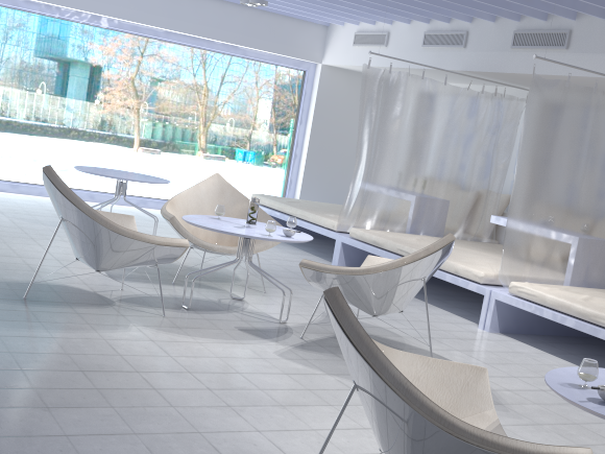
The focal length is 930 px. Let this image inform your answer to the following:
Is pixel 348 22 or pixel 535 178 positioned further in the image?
pixel 348 22

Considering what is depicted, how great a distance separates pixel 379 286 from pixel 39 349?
6.04ft

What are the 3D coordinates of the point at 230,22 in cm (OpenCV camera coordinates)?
(-82, -232, 1061)

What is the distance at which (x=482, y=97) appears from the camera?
29.3ft

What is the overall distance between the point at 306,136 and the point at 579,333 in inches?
208

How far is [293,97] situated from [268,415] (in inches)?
378

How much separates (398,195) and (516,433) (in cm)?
472

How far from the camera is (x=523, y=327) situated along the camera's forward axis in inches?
263

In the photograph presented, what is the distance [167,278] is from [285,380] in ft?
7.70

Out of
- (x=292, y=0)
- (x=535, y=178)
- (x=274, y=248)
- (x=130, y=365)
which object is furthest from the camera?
(x=292, y=0)

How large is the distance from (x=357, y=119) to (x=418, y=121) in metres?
2.98

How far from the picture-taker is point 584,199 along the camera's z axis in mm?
6824

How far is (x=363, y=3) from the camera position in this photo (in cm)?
894

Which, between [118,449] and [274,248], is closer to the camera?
[118,449]

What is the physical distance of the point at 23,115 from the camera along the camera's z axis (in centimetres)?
1150

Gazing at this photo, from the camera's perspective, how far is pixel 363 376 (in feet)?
8.66

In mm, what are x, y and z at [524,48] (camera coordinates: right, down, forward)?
(1935, -1558, 7981)

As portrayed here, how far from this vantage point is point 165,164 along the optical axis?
12420 millimetres

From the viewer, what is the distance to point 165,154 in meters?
12.4

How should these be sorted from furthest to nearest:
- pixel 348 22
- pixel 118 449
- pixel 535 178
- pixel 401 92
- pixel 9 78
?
pixel 9 78 → pixel 348 22 → pixel 401 92 → pixel 535 178 → pixel 118 449

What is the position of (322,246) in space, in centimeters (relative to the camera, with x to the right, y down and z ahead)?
(22, 21, 985)

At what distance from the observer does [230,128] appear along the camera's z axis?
12.8 m

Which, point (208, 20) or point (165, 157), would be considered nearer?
point (208, 20)
